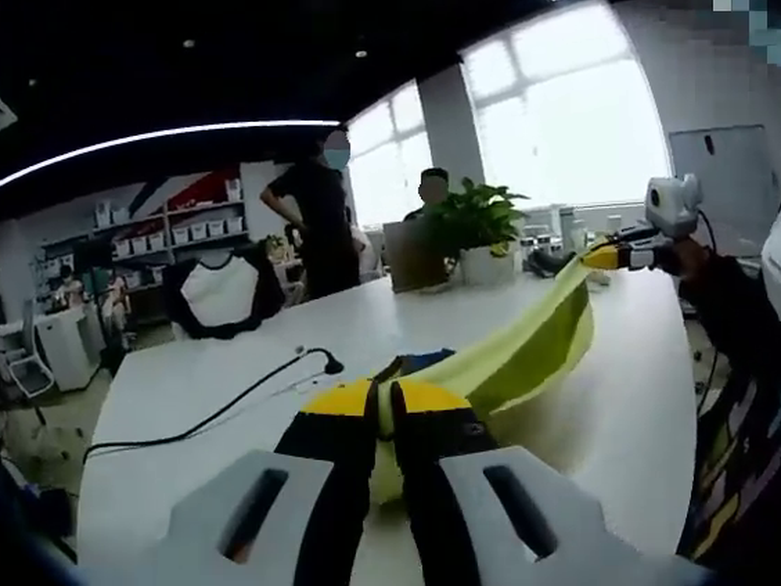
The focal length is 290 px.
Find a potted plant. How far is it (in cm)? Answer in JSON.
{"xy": [471, 226], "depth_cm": 94.8}
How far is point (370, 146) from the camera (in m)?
3.974
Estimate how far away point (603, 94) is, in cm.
157.5
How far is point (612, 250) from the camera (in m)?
0.277
